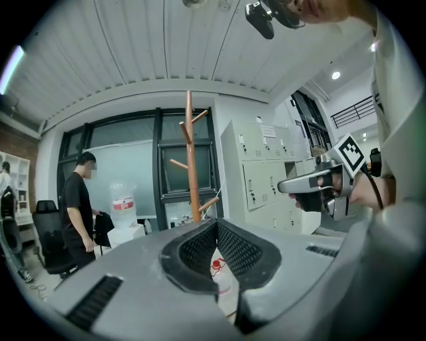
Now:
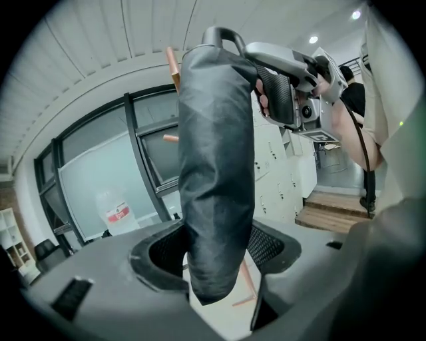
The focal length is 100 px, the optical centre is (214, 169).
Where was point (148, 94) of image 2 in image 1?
[177, 113]
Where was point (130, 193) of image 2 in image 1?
[139, 192]
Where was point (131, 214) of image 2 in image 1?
[134, 209]
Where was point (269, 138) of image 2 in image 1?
[272, 173]
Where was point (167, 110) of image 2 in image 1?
hidden
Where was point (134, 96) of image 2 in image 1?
[164, 112]
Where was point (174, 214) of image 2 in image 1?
[171, 222]
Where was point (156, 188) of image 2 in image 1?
[162, 195]
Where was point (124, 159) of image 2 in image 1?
[142, 162]
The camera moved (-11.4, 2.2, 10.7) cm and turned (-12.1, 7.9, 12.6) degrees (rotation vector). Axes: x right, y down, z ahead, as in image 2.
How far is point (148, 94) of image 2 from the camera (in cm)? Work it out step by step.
Match in image 1: (177, 113)
Lens distortion: too large to triangulate
Depth: about 121.5 cm
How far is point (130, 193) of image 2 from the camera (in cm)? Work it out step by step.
Match in image 1: (139, 192)
Lens distortion: too large to triangulate
Depth: about 114.4 cm
